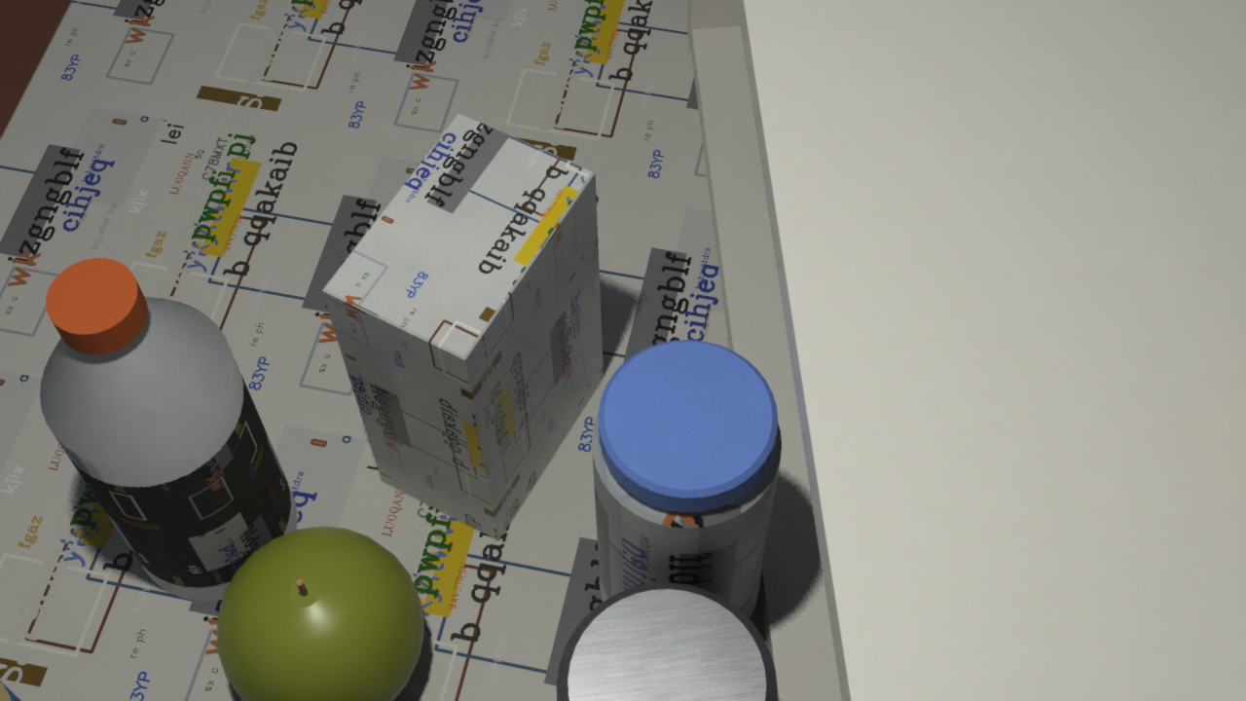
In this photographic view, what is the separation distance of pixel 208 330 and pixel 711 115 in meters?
0.29

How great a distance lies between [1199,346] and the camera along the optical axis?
1.663 ft

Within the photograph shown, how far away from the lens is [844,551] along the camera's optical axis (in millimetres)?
472

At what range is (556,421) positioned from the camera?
26.86 inches

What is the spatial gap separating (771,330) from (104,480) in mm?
292

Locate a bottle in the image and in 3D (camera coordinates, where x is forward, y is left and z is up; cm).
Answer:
(162, 429), at (55.7, 16.0, -2.7)

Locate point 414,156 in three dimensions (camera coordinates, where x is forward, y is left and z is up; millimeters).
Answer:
(786, 102, 95)

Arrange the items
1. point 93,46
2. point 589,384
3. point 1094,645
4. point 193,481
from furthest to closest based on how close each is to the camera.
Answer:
point 93,46
point 589,384
point 193,481
point 1094,645

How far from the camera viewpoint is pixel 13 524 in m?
0.69

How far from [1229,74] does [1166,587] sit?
0.20 meters

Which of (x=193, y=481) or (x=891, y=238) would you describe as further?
(x=193, y=481)

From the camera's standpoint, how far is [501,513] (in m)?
0.67

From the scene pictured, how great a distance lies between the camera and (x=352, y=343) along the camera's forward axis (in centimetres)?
58.9

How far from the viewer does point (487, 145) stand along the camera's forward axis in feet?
1.96

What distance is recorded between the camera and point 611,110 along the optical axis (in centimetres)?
79.9

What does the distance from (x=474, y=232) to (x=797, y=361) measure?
136mm

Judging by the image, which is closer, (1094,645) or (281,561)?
(1094,645)

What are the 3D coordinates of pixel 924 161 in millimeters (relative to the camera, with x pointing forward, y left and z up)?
(545, -102, 64)
